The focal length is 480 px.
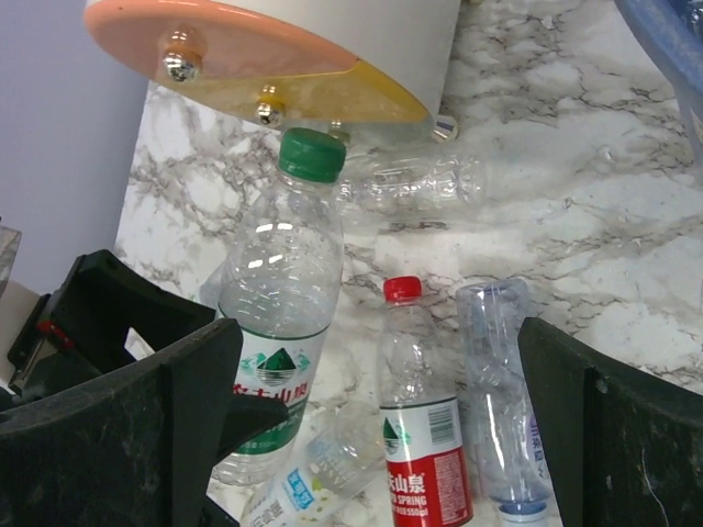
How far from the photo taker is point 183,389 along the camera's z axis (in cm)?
11.3

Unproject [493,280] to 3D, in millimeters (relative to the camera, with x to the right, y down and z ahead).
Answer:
(118, 14, 384)

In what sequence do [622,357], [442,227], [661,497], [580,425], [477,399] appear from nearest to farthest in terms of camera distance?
[661,497] → [580,425] → [622,357] → [477,399] → [442,227]

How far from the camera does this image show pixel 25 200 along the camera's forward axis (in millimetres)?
705

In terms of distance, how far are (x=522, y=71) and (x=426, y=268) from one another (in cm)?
18.4

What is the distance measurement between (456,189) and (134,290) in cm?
25.1

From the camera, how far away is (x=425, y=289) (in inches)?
16.68

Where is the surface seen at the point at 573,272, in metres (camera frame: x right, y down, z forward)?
(0.168, 0.007, 0.345)

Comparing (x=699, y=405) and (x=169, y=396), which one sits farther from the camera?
(x=169, y=396)

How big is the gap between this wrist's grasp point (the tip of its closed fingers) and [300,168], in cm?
11.4

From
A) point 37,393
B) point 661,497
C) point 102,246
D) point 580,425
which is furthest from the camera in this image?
point 102,246

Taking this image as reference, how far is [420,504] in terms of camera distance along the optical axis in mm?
340

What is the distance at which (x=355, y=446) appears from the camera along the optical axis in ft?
1.290

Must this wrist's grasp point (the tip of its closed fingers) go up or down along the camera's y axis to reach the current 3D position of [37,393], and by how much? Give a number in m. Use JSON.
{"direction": "down", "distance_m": 0.040}

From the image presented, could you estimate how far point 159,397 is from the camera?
0.335 feet

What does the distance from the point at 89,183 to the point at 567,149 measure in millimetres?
692

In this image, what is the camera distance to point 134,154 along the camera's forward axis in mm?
752

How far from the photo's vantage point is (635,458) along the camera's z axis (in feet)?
0.241

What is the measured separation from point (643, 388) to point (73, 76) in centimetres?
82.3

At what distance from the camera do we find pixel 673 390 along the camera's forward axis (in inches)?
3.18

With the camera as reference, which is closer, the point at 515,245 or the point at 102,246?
the point at 515,245

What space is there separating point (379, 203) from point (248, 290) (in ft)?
0.768

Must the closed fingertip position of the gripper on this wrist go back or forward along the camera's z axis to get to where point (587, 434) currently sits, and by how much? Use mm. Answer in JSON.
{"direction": "back", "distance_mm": 56}

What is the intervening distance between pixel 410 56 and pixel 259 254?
154mm

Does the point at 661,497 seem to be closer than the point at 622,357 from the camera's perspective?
Yes

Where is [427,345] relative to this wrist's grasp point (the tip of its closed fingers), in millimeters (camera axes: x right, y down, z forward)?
(60, 53, 267)

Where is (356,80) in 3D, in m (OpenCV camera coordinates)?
(0.003, -0.108, 0.281)
